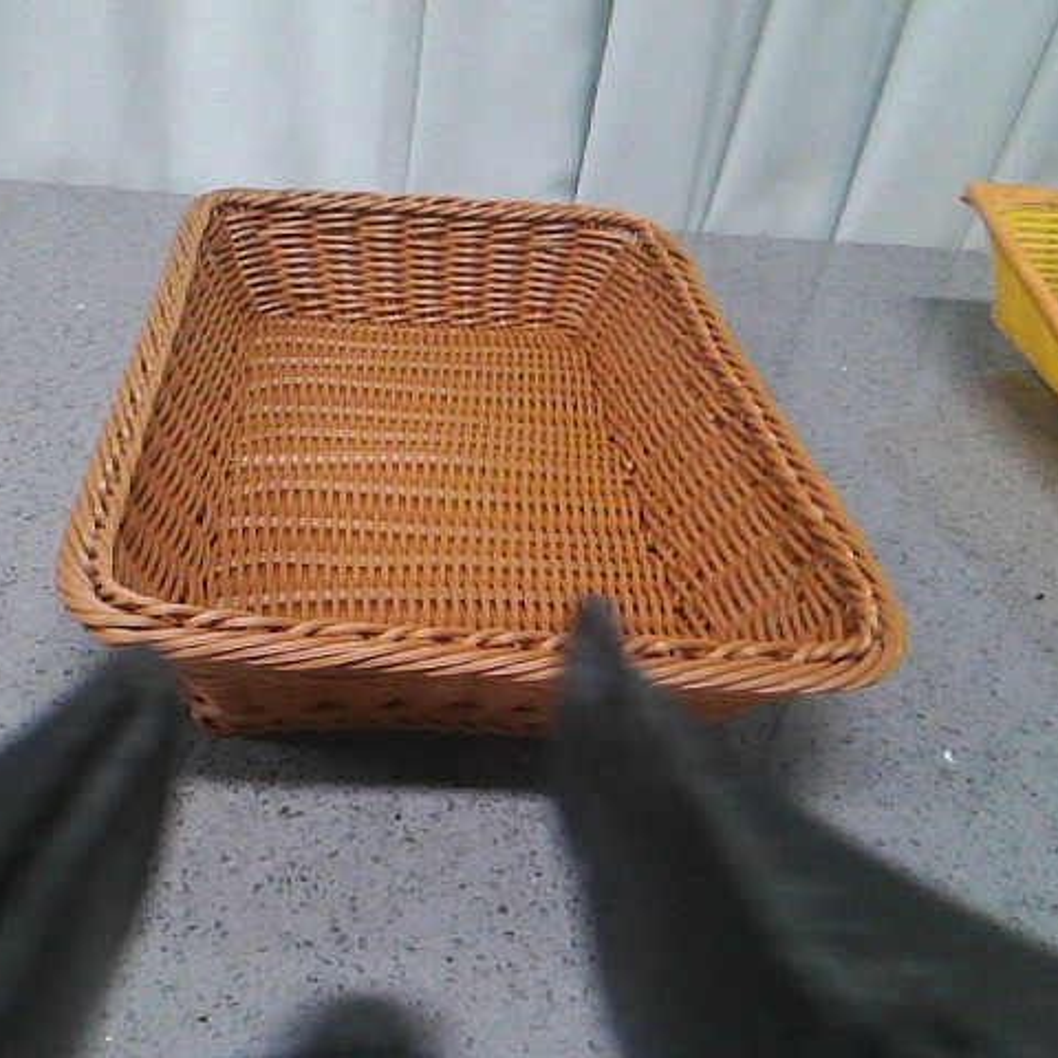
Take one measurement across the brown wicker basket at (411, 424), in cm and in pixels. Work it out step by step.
Physical span ~ 23.9 cm
Edge pixels: (93, 461), (810, 461)
Apparent span = 810 - 93 = 717 px
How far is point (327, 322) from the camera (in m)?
0.558
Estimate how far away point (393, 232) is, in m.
0.552
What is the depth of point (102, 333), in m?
0.547
